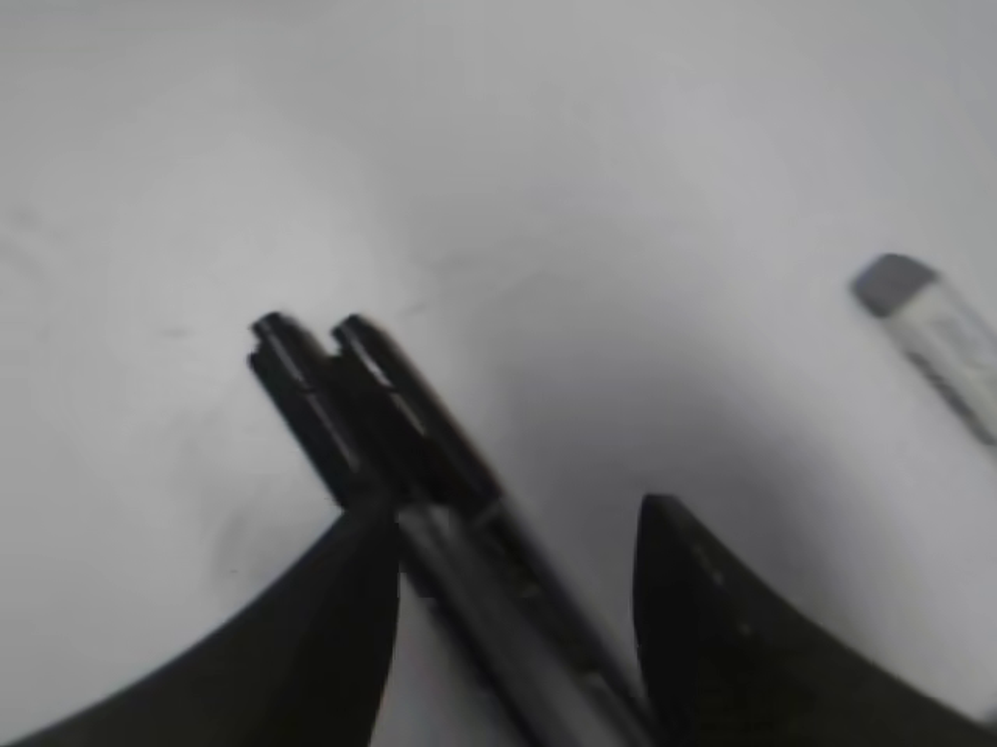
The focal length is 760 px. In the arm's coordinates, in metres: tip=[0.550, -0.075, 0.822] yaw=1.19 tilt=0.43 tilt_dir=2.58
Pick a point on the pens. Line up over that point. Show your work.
Pens: at (408, 396)
Where the gripper would land: (493, 504)
Gap right in the picture ≈ -0.019 m
Gap up in the picture ≈ 0.023 m
Picture right, in the arm's axes = (cos(yaw), sin(yaw)) = (cos(1.19), sin(1.19)) = (0.372, 0.928)
Picture up, in the arm's axes = (-sin(yaw), cos(yaw)) = (-0.928, 0.372)
Move = gap right · picture right + gap up · picture up = -0.019 · (0.372, 0.928) + 0.023 · (-0.928, 0.372) = (-0.028, -0.009) m
New position = tip + move = (0.550, -0.075) + (-0.028, -0.009) = (0.522, -0.084) m
Distance to move = √((-0.028)² + (-0.009)²) = 0.029 m
Lined up already (within 0.02 m)? 0.029 ≥ 0.02, so no
